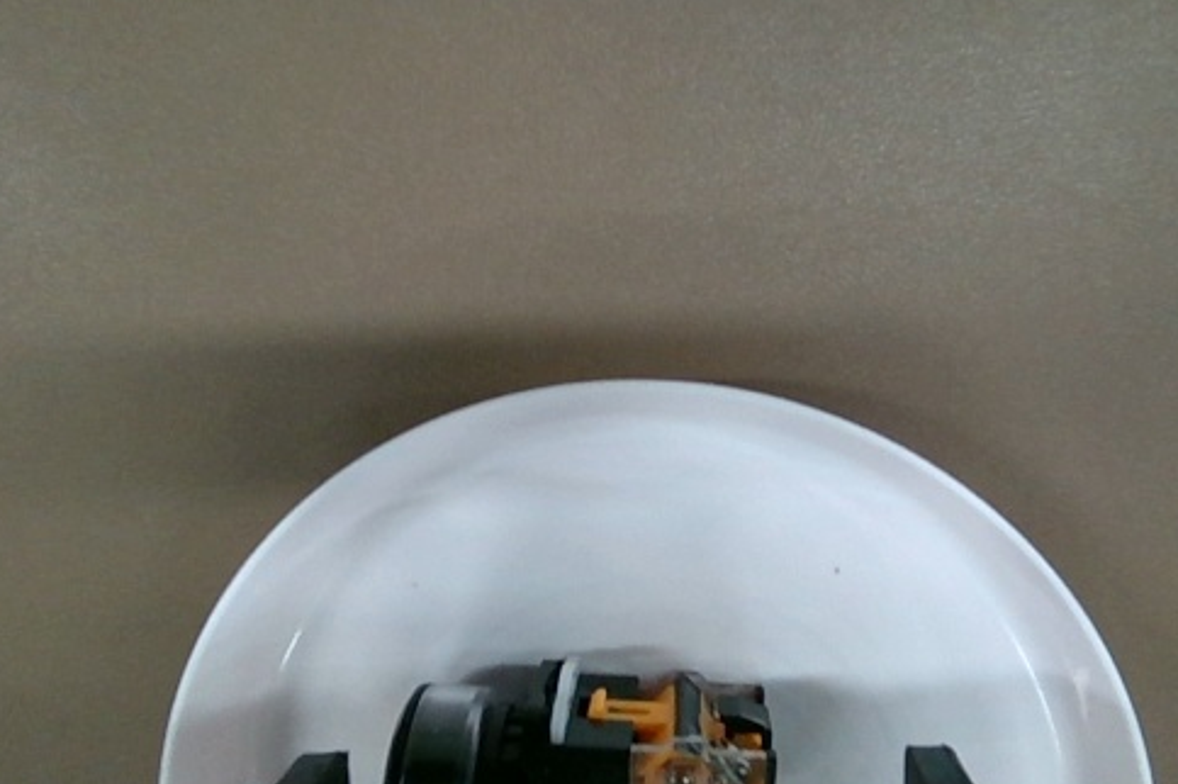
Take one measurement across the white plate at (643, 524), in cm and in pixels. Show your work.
True size ≈ 17.1 cm
Edges: (178, 693), (1125, 693)
Apparent size = 1125 - 178 = 947 px
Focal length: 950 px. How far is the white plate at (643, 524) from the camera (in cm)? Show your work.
Distance = focal length * true size / apparent size = 950 * 17.1 / 947 = 17.2 cm
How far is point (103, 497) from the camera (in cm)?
18.7
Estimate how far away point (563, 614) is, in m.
0.18
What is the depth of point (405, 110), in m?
0.17
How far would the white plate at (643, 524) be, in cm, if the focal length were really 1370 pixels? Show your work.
Distance = focal length * true size / apparent size = 1370 * 17.1 / 947 = 24.7 cm
